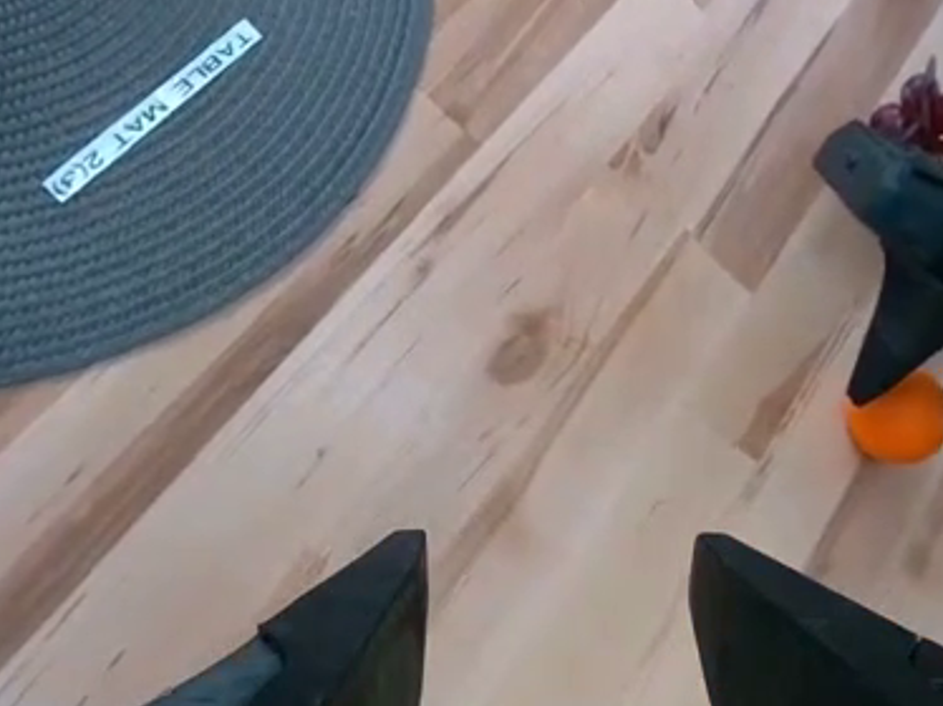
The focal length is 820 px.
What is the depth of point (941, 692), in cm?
6.5
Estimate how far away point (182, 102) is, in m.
0.288
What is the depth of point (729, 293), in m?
0.363
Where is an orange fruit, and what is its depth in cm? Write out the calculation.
Position in the image: (898, 419)
Edge pixels: (886, 391), (919, 459)
Apparent size = √((919 − 886)² + (459 − 391)²) = 76 px
Actual size ≈ 3.2 cm
Depth = focal length × actual size / apparent size = 820 × 3.2 / 76 = 34.5 cm
